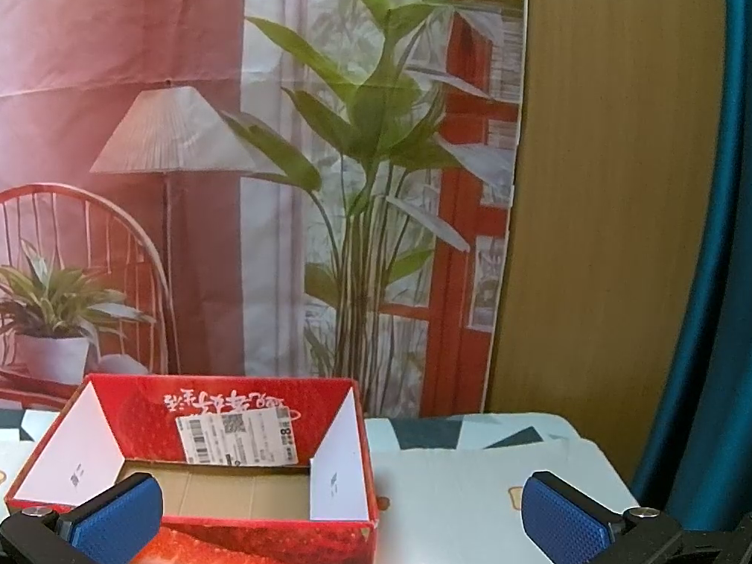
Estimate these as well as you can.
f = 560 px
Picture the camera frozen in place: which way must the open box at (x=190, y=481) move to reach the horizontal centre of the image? right
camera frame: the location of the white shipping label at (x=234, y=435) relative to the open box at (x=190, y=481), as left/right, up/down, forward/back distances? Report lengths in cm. right by 5.6, then up by 5.7, then back by 0.3
